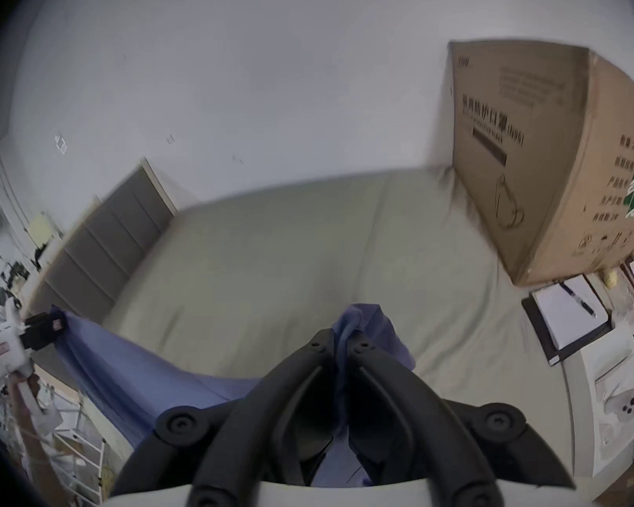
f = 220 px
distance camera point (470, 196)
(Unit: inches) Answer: 24.1 in
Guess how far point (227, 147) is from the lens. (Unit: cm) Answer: 88.2 cm
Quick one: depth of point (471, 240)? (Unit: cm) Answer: 49.7 cm
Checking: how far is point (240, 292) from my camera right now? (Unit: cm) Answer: 59.3 cm
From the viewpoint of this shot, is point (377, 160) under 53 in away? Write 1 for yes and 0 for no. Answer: 1
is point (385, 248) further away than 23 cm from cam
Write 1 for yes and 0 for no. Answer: 1
